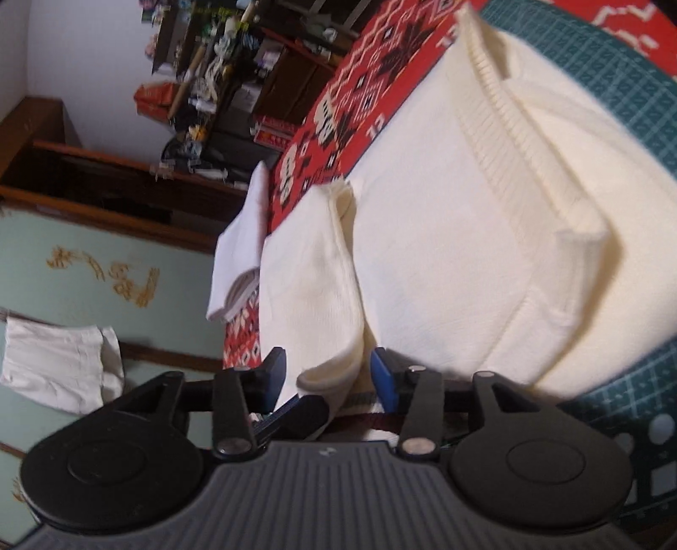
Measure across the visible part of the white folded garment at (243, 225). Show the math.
True size ≈ 30.9 cm
Opposite edges: (225, 321), (255, 168)
Size in the image = √((255 - 225)² + (321 - 168)²) = 156 px
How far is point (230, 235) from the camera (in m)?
0.644
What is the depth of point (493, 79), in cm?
11.9
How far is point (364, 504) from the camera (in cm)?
4.0
